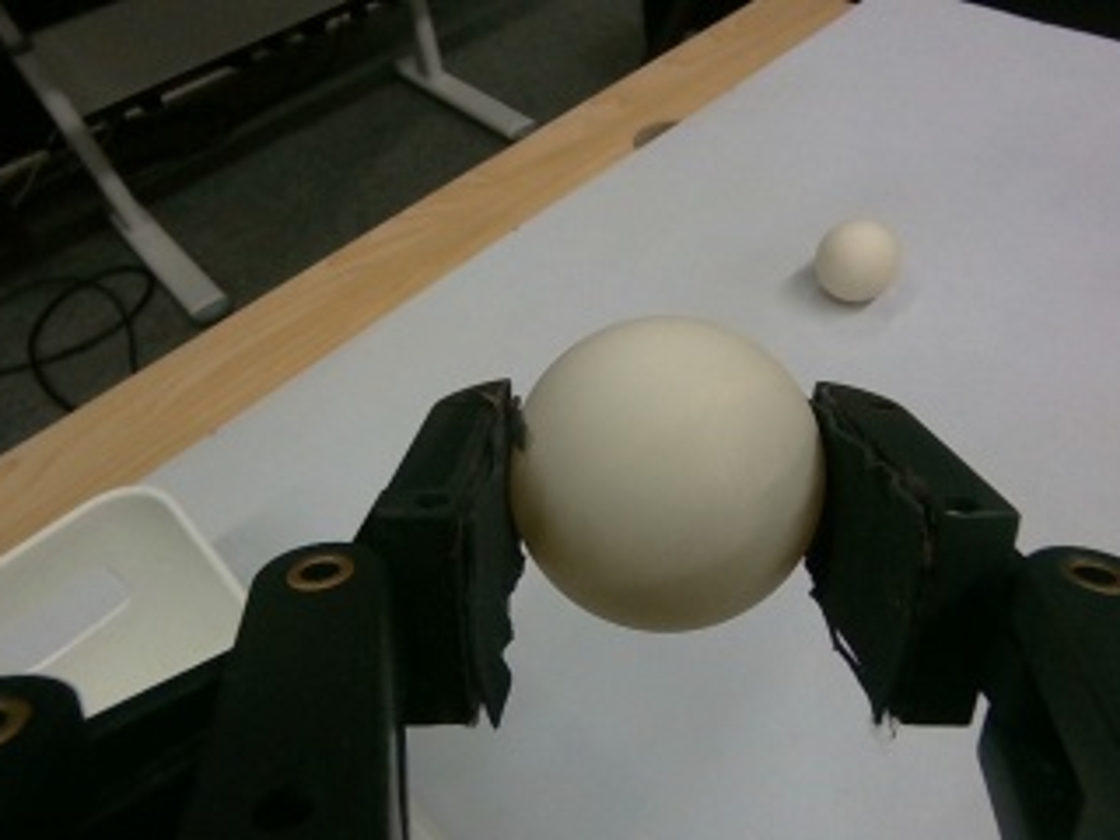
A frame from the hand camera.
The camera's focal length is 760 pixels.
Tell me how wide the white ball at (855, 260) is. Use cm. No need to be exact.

about 4 centimetres

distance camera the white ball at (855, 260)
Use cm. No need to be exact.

about 36 centimetres

